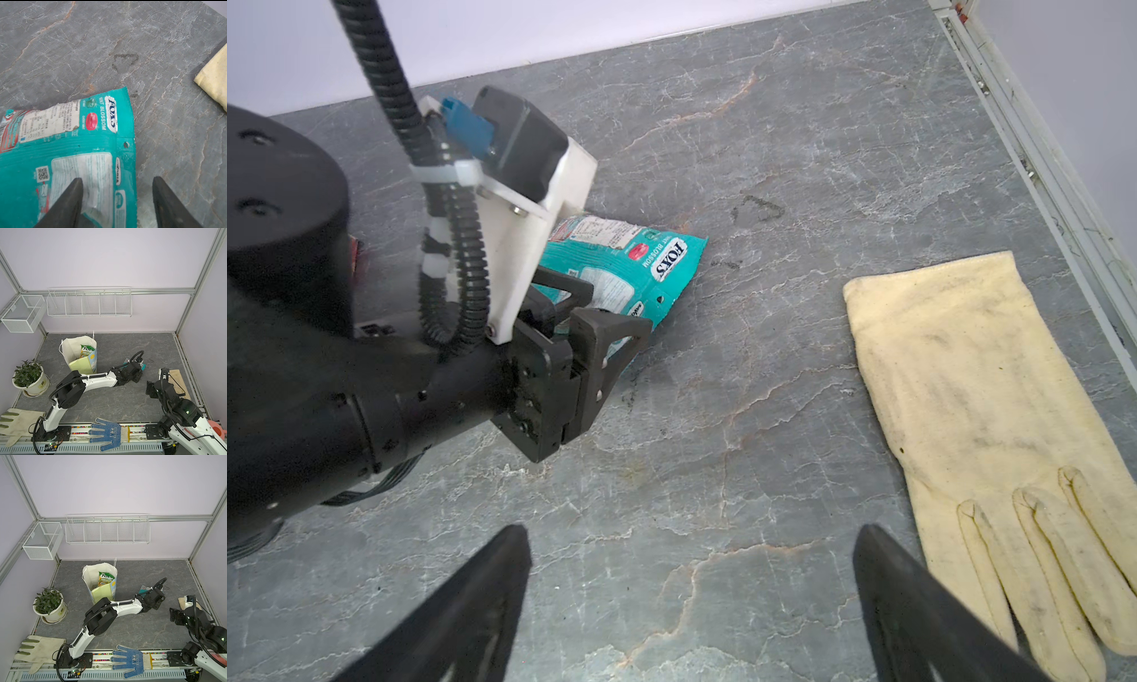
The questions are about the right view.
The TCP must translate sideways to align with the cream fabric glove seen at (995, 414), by 0.205 m to the right.
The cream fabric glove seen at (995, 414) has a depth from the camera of 0.255 m.
